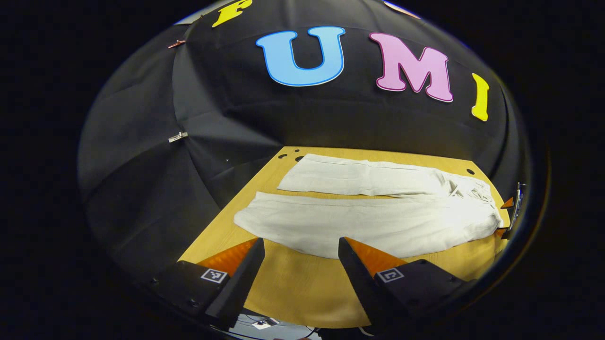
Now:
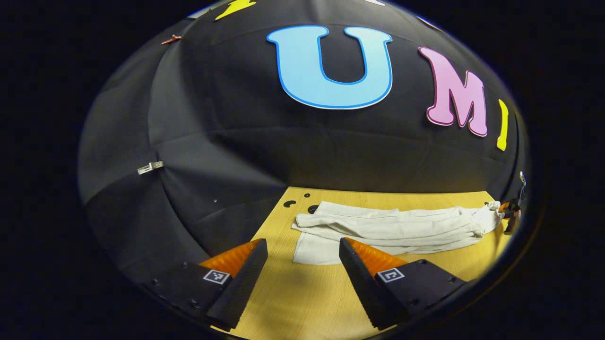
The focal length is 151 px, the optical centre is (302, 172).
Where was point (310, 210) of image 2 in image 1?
[296, 159]
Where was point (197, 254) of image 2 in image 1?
[211, 208]
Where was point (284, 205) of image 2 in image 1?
[278, 157]
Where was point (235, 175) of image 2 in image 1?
[242, 139]
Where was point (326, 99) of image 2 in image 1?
[298, 80]
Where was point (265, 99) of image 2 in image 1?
[259, 84]
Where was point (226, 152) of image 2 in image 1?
[235, 122]
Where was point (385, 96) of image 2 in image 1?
[339, 74]
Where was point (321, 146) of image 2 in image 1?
[300, 112]
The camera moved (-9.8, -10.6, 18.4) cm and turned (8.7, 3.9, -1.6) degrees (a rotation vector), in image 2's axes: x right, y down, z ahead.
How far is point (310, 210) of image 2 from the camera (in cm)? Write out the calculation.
In image 1: (296, 159)
Lens distortion: too large to triangulate
Estimated depth ≈ 48.3 cm
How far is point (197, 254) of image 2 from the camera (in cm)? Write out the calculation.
In image 1: (211, 208)
Lens distortion: too large to triangulate
Estimated depth ≈ 44.1 cm
